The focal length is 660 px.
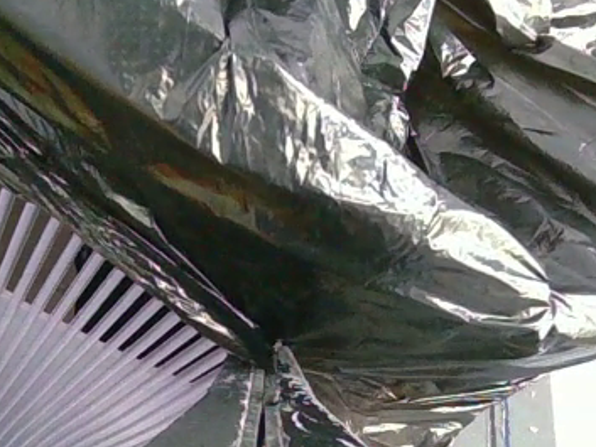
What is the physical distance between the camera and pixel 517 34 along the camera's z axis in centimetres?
20.5

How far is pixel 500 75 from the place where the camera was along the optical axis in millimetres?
204

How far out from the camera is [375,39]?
17.9cm

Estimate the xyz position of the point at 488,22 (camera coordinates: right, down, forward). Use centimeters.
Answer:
(5.8, -6.1, 20.7)

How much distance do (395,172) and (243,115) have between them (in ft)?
0.10

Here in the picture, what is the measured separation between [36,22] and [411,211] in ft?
0.23

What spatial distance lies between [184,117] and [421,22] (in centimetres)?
9.5

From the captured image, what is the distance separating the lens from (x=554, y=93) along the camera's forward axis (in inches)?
7.92

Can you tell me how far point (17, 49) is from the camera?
109 millimetres

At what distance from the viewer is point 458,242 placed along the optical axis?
123 millimetres

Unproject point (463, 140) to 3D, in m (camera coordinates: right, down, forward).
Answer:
(0.050, -0.025, 0.203)

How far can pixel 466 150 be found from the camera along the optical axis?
201mm

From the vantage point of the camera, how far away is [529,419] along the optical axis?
54.9 centimetres

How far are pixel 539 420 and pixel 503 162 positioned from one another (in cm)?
43.0

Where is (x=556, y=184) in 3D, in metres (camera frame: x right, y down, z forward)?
(0.070, -0.010, 0.182)

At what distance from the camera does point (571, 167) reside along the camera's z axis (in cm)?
18.0
